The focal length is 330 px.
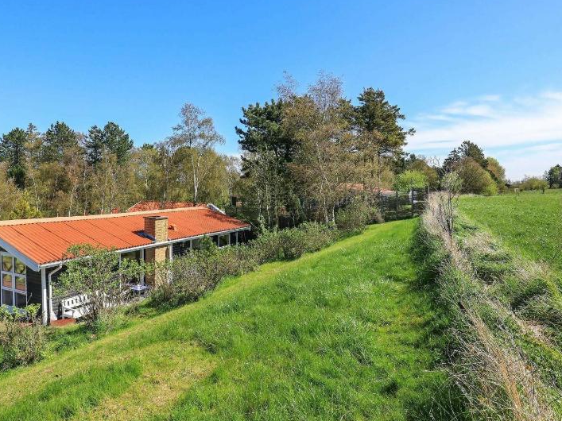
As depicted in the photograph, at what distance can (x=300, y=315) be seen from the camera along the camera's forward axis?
19.5 feet

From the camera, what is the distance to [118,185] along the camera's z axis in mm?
32163

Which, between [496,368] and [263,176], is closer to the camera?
[496,368]

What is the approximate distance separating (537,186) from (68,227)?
210 feet

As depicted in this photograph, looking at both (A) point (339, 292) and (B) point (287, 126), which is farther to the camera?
(B) point (287, 126)

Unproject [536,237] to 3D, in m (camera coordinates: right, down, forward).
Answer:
(8.56, 0.88, 11.27)

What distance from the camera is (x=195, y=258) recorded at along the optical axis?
11.1 metres

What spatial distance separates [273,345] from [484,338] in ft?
9.68

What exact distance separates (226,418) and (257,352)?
1432 millimetres

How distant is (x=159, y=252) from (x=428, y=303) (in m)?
13.4

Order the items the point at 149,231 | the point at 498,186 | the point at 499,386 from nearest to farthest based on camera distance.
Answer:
1. the point at 499,386
2. the point at 149,231
3. the point at 498,186

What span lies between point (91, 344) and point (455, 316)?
24.6 ft

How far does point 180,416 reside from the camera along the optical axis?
3.59 metres

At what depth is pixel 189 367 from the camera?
477 cm

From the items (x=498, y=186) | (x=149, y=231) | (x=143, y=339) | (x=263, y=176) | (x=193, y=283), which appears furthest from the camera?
(x=498, y=186)

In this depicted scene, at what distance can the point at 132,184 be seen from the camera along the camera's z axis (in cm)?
3495

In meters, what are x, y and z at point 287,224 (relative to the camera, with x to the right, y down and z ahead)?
(0.54, 1.24, 29.80)

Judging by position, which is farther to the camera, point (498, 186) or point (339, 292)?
point (498, 186)

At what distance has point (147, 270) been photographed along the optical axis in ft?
32.7

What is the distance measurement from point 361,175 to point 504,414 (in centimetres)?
2406

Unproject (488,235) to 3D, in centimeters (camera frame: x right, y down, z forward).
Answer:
(599, 71, 966)

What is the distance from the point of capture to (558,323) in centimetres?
387

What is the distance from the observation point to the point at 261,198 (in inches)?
1042
